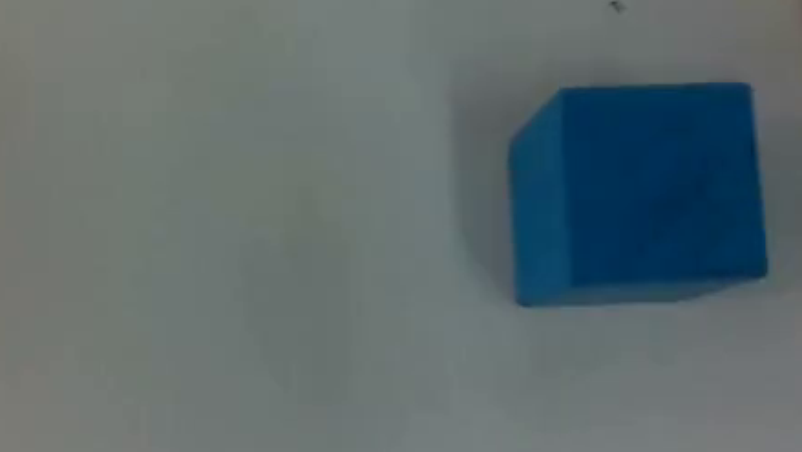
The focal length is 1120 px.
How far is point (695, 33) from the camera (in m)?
0.334
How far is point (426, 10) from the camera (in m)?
0.330
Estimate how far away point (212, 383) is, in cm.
30.8
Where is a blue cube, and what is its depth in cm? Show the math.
Position in the image: (633, 180)
Endpoints: (513, 199), (761, 187)
Span in the image = √((761 - 513)² + (199 - 187)²) = 248 px
Physical span ≈ 6.5 cm
Depth = focal length · physical span / span in the image = 1120 · 6.5 / 248 = 29.4 cm
